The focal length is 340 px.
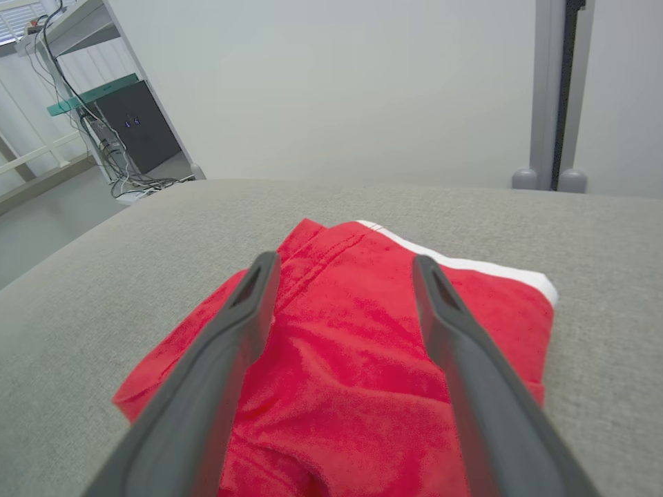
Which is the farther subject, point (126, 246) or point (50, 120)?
point (50, 120)

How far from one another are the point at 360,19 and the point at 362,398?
62.4 cm

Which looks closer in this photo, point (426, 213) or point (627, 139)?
point (426, 213)

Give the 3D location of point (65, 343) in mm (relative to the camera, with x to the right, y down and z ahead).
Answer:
(-228, 82, 300)

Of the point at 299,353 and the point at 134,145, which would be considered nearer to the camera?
the point at 299,353

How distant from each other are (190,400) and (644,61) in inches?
23.83

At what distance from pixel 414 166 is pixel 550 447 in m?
0.673

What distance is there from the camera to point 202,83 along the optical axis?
0.893 meters

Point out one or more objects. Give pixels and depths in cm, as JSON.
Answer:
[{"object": "garment", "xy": [358, 345], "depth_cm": 15.8}]

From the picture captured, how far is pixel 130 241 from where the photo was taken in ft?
1.435

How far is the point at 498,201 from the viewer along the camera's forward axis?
0.315 m

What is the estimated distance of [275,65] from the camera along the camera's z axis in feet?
2.382

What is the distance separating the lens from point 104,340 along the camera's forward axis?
28.5 centimetres

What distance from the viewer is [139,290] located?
0.331 m

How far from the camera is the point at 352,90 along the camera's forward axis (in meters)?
0.658

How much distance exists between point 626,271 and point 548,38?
15.80 inches

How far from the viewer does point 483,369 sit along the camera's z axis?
0.069 meters

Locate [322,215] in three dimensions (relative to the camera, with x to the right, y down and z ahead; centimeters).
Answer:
(-0.9, -3.6, 36.3)
